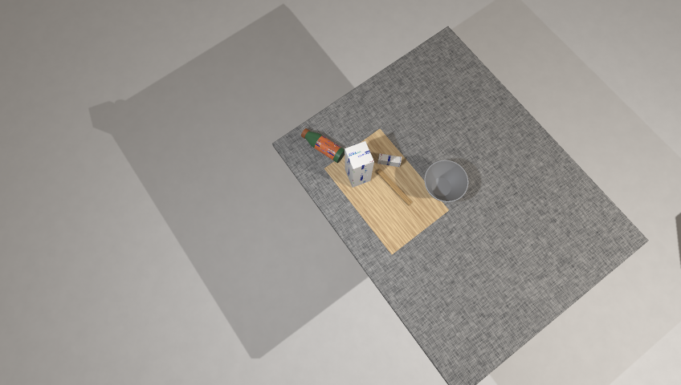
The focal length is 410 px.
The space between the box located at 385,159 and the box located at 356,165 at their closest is 1.6 inches.
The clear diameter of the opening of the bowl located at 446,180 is 4.7 inches.
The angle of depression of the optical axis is 75°.
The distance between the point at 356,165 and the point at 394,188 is 8.2 inches.
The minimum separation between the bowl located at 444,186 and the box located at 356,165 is 5.9 inches.
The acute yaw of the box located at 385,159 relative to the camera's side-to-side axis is 10°.
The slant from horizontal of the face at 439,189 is 1°.
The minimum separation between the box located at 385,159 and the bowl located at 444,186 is 3.2 inches.
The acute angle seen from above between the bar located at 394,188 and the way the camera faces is 38°.
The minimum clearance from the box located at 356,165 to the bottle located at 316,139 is 1.1 inches.
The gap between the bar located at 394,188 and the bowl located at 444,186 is 2.2 inches.
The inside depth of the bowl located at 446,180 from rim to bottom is 2.5 inches.
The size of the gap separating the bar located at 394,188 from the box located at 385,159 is 0.6 inches.
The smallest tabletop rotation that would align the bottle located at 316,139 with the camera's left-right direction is 34°.
